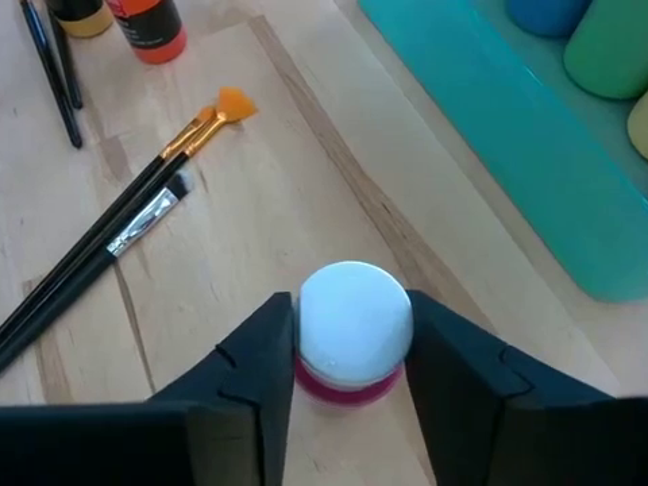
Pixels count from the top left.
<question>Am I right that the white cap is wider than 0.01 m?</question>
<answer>Yes</answer>
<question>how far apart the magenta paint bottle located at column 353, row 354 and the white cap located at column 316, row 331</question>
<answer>0.009 m</answer>
